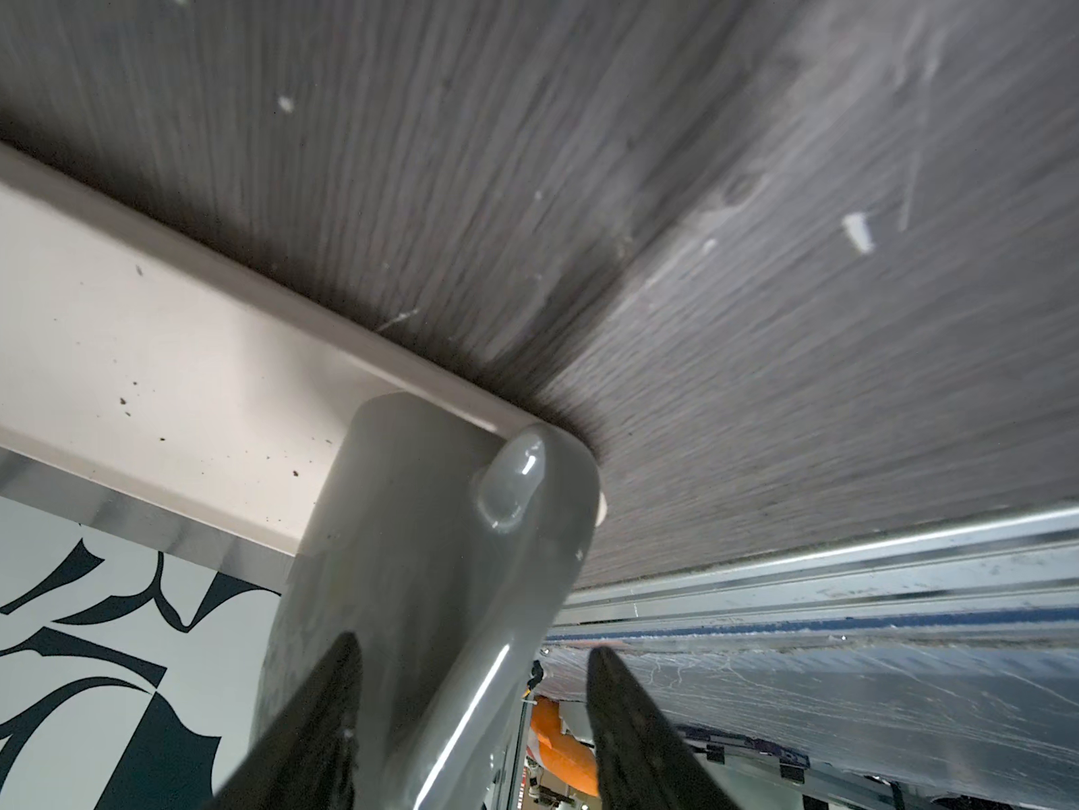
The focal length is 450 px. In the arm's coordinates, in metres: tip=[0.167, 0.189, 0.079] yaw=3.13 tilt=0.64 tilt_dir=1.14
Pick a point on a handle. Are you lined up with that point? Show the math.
Handle: at (546, 468)
Spot straight below the gripper: (532, 415)
Gap right in the picture: about 0.006 m
Gap up in the picture: about 0.011 m, after correcting for the viewing angle (in raw pixels, the point is below the landing spot)
Picture right, in the arm's axes = (cos(yaw), sin(yaw)) = (cos(3.13), sin(3.13)) = (-1.000, 0.012)
Picture up, in the arm's axes = (-sin(yaw), cos(yaw)) = (-0.012, -1.000)
Move = gap right * picture right + gap up * picture up = 0.006 * (-1.000, 0.012) + 0.011 * (-0.012, -1.000) = (-0.006, -0.011) m
New position = tip + move = (0.167, 0.189) + (-0.006, -0.011) = (0.161, 0.178) m
Length of the move = sqrt((-0.006)^2 + (-0.011)^2) = 0.013 m
Lined up (within 0.02 m)? 0.013 < 0.02, so yes
